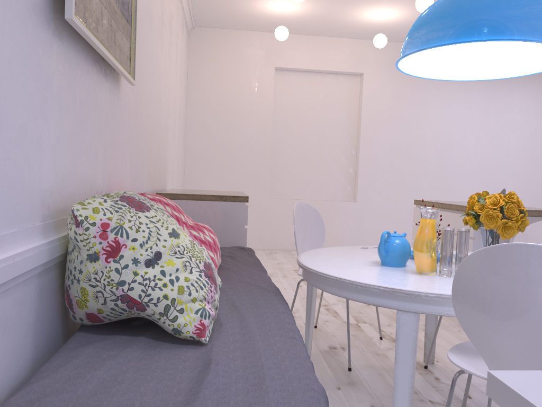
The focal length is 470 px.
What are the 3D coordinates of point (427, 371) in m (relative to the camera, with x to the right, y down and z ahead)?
(0.83, 0.88, 2.48)

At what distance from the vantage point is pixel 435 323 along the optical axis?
101 inches

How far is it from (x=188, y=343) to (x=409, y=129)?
5.80 m

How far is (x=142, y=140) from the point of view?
292 centimetres

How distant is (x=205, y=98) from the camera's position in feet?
20.5

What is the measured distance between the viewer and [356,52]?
6426mm

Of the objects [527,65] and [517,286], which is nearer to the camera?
[517,286]

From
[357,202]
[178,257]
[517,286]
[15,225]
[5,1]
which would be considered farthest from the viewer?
[357,202]

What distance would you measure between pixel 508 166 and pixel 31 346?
271 inches

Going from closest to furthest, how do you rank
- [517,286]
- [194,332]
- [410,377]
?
[517,286] → [194,332] → [410,377]

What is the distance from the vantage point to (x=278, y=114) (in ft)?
21.3

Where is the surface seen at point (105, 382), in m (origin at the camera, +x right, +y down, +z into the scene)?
(-0.40, 0.43, 1.12)

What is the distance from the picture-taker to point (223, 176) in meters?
6.34

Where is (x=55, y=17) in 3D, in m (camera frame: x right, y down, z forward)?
(-0.63, -0.54, 1.36)

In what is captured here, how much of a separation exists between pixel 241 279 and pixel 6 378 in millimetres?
1259

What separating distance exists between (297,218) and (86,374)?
5.93ft

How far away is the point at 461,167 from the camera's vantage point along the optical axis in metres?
6.68

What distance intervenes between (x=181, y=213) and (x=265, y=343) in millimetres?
964

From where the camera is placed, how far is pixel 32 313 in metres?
1.28

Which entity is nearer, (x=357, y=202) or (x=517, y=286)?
(x=517, y=286)

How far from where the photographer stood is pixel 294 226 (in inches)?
105

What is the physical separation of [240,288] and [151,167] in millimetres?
1541

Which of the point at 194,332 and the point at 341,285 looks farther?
the point at 341,285
